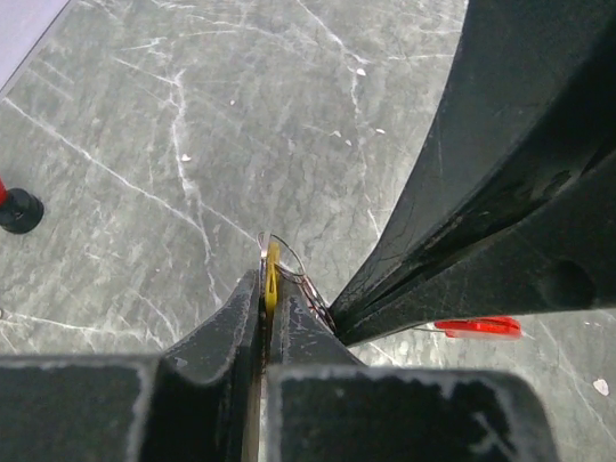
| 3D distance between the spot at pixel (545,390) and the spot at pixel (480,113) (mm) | 309 |
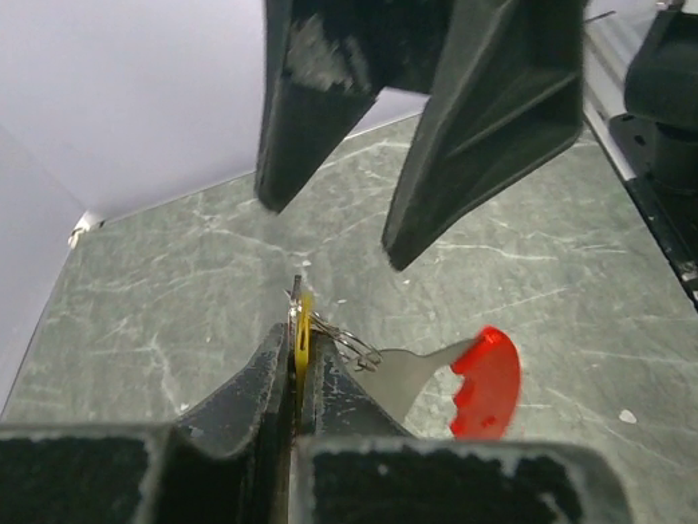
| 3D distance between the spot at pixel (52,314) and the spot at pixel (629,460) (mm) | 679 |
